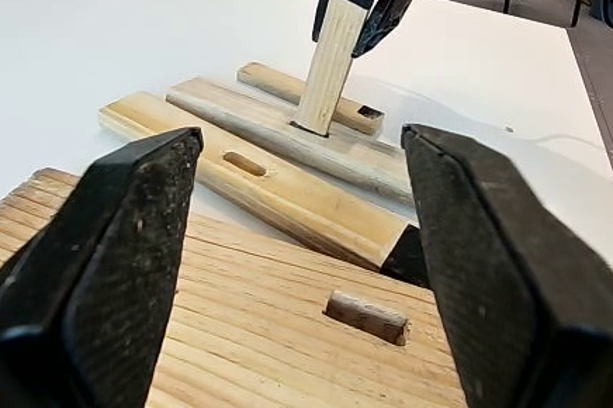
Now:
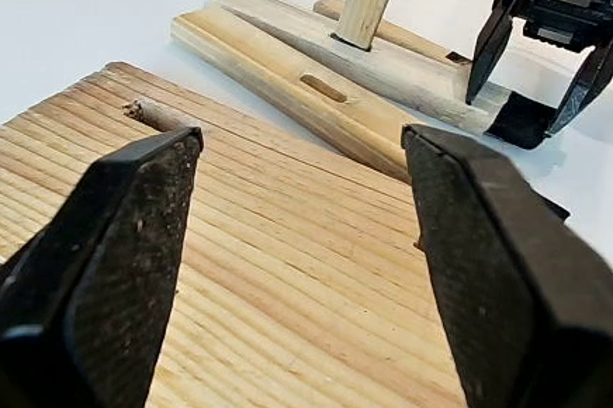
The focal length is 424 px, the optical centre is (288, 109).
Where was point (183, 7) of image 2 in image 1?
[111, 89]
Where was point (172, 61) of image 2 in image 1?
[102, 149]
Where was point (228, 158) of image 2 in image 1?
hidden
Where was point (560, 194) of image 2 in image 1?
hidden
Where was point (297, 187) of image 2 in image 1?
[219, 273]
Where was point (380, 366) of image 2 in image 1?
out of view
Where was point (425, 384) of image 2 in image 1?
out of view
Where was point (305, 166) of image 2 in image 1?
[227, 250]
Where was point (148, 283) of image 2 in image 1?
on the gripper
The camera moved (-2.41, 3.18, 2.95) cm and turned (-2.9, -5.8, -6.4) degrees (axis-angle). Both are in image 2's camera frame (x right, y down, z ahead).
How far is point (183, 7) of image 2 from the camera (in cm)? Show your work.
Match in image 1: (111, 89)
Lens distortion: small
Without the rotation = (111, 89) rotated by (2.9, 5.8, 6.4) degrees = (163, 52)
Disparity in y = 52 − 7 = 45 px
Pixels from centre = 52 − 109 = -57 px
Depth = (focal length × move down − pixels from centre × move ahead) ÷ disparity = (424 × 3.18 − (-57) × 2.95) ÷ 45 = (1348.32 − (-168.15)) ÷ 45 = 1516.47 ÷ 45 = 33.7 cm
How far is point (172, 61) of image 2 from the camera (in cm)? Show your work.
Match in image 1: (102, 149)
Lens distortion: small
Without the rotation = (102, 149) rotated by (2.9, 5.8, 6.4) degrees = (149, 109)
Disparity in y = 109 − 61 = 48 px
Pixels from centre = 109 − 109 = 0 px
Depth = (focal length × move down − pixels from centre × move ahead) ÷ disparity = (424 × 3.18 − 0 × 2.95) ÷ 48 = (1348.32 − 0) ÷ 48 = 1348.32 ÷ 48 = 28.1 cm
